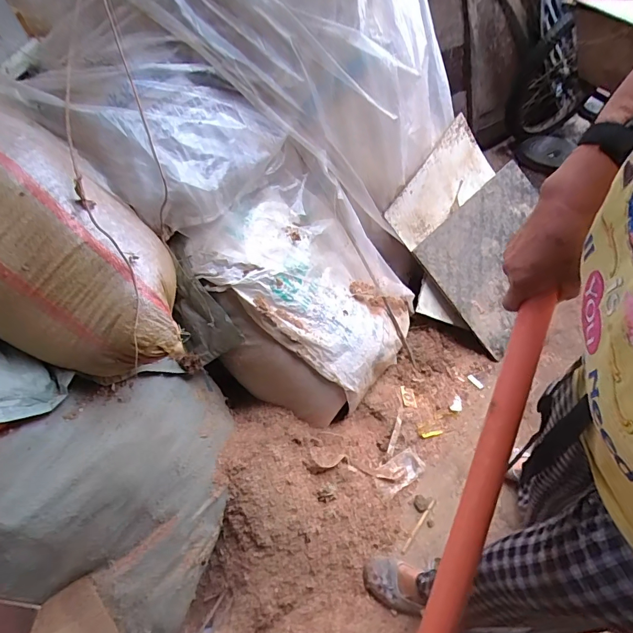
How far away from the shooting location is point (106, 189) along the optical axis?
2.400ft

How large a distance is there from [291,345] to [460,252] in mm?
756

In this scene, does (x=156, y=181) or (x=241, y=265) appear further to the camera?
(x=241, y=265)

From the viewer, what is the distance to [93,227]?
66.5 centimetres

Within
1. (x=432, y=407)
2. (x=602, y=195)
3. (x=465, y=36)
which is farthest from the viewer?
(x=465, y=36)

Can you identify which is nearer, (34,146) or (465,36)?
(34,146)

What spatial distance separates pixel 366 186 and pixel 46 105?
0.74m

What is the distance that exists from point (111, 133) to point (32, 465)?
1.861 ft

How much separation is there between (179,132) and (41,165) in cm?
23.8

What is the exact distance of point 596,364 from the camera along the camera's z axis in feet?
0.94

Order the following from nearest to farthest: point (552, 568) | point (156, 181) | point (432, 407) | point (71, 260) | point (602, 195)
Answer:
point (602, 195), point (552, 568), point (71, 260), point (156, 181), point (432, 407)

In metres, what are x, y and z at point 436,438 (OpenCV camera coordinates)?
(0.351, 0.357, 1.215)

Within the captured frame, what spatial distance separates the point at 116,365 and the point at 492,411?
57.2 cm

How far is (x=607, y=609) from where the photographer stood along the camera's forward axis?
1.426ft

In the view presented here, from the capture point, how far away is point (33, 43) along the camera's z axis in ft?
2.52

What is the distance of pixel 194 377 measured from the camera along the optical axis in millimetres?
933

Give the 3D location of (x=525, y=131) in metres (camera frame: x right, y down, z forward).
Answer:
(1.042, -0.919, 2.074)

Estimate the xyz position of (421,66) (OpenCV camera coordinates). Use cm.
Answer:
(29.4, -70.4, 117.3)

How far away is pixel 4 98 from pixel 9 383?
1.508ft

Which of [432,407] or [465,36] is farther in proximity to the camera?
[465,36]

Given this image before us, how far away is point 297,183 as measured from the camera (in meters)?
1.00

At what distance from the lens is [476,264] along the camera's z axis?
4.591 feet

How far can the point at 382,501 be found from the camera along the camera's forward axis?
1.07m
